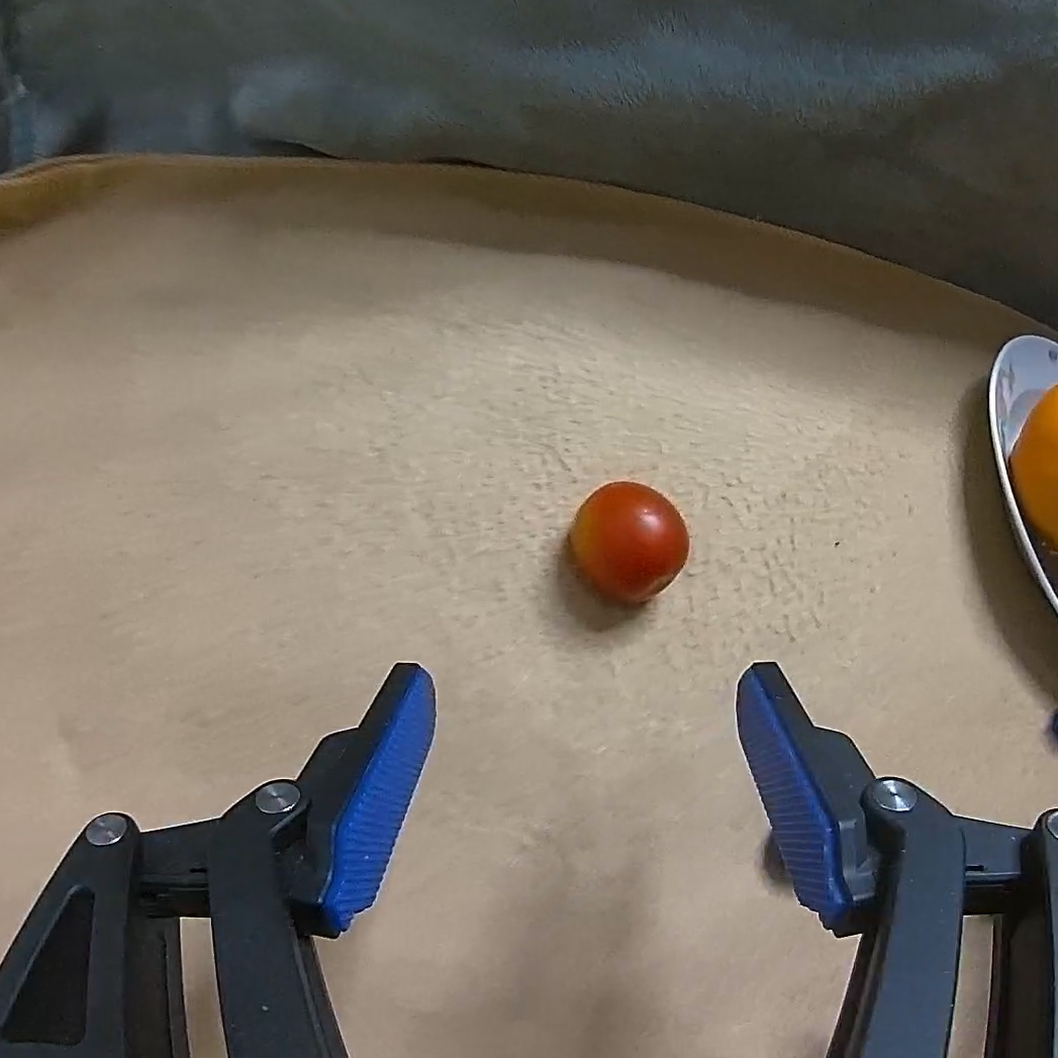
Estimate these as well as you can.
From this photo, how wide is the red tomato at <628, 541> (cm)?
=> That'd be about 3.3 centimetres.
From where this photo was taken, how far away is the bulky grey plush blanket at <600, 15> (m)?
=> Looks like 0.149 metres.
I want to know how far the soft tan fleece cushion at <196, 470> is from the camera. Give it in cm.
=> Looks like 16.2 centimetres.
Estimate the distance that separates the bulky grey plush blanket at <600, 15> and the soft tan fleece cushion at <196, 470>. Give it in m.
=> Somewhere around 0.188 metres.
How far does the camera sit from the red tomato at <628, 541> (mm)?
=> About 162 millimetres.
